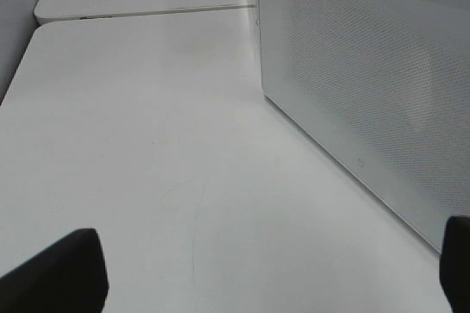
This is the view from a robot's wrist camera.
Query: Is the white box-shaped microwave oven beyond where the jaws end up after a 90 mm advance along their pointing direction? Return a boolean.
Result: True
Query: What's the lateral misalignment of the white box-shaped microwave oven relative to the jaws? Use a full sentence.
Result: The sideways correction needed to align the end effector with the white box-shaped microwave oven is 110 mm right.
